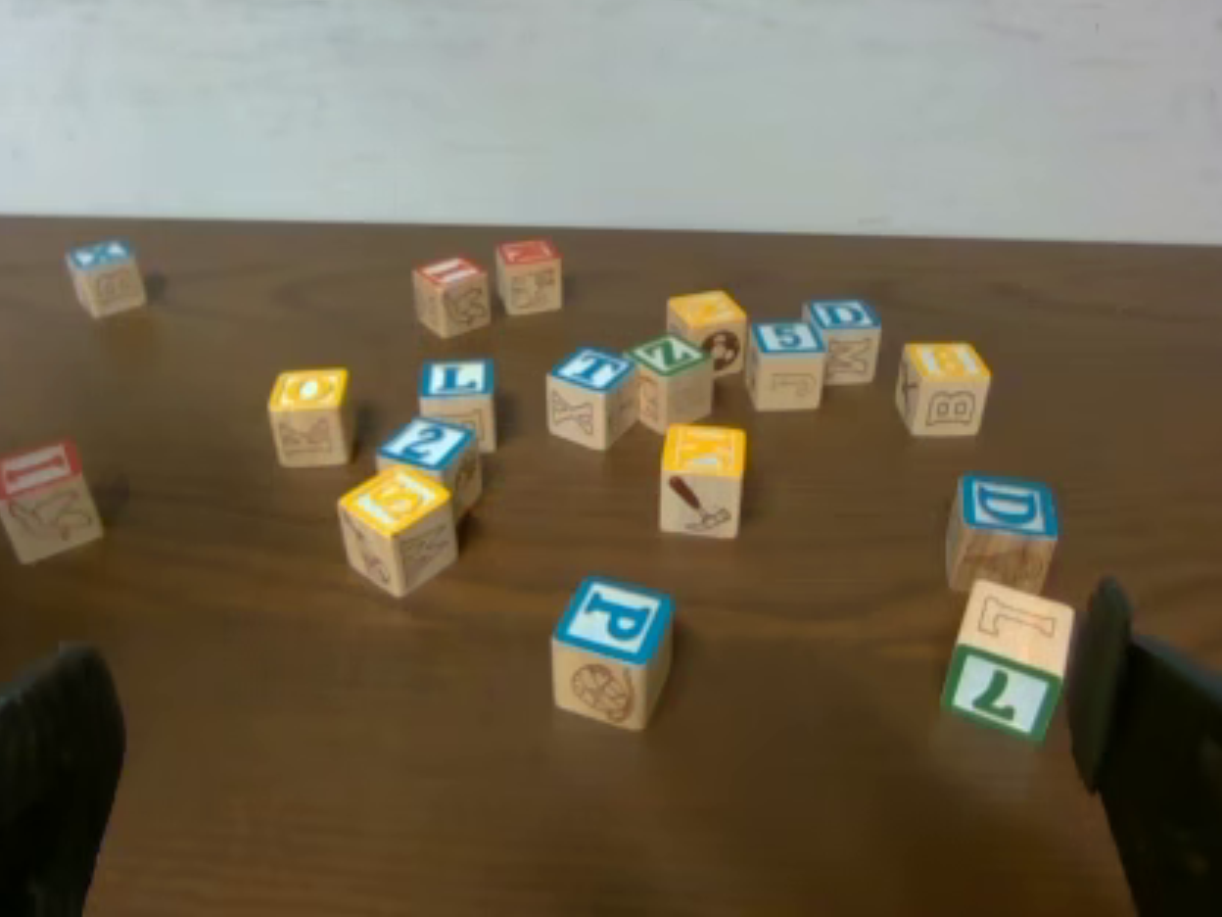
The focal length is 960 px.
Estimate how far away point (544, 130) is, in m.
0.593
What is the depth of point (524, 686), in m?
0.305
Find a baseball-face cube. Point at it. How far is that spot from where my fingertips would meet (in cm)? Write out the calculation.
Where the fingertips would meet: at (587, 734), depth: about 9.5 cm
Baseball-face cube: at (395, 509), depth: about 33.2 cm
Ahead = object depth - fingertip depth = 33.2 - 9.5 = 23.7 cm
Right of the fingertips: about -6.8 cm
Down from the fingertips: about 0.9 cm
Distance = sqrt(ahead^2 + right^2 + down^2) = sqrt(23.7^2 + (-6.8)^2 + 0.9^2) = 24.7 cm
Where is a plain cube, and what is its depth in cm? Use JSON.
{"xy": [1000, 536], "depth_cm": 31.9}
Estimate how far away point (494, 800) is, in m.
0.270
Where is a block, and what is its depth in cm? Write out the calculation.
Location: (615, 624)
Opposite edges: (594, 717), (629, 586)
Apparent size = sqrt((629 - 594)^2 + (717 - 586)^2) = 136 px
Actual size: about 4.1 cm
Depth = focal length * actual size / apparent size = 960 * 4.1 / 136 = 28.9 cm
